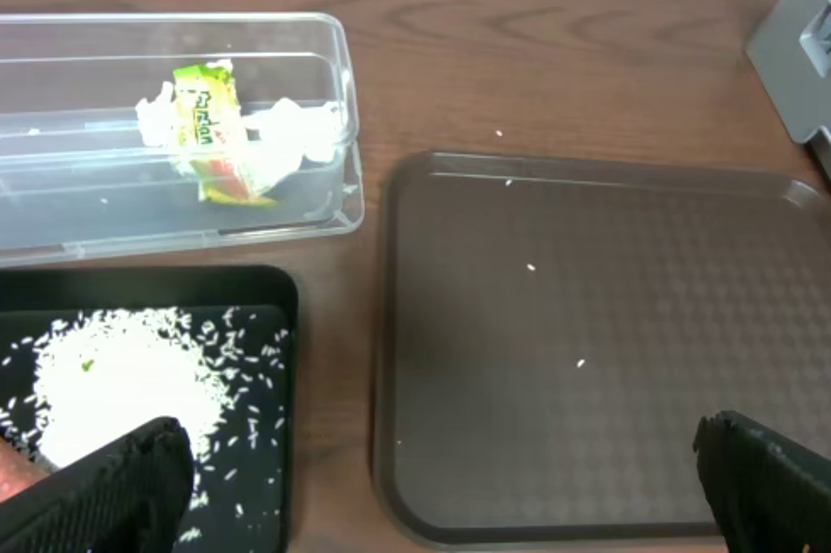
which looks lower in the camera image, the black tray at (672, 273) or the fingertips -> the fingertips
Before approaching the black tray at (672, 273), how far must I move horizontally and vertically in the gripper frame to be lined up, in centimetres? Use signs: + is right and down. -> (18.8, 14.3)
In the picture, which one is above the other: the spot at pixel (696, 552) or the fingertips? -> the fingertips
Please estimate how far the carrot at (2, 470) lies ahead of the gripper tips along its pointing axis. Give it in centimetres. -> 14.3
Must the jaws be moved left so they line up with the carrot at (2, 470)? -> yes
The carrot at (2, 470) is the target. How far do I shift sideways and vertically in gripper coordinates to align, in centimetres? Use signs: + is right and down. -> (-24.0, 16.9)
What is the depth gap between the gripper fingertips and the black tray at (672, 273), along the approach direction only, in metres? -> 0.324
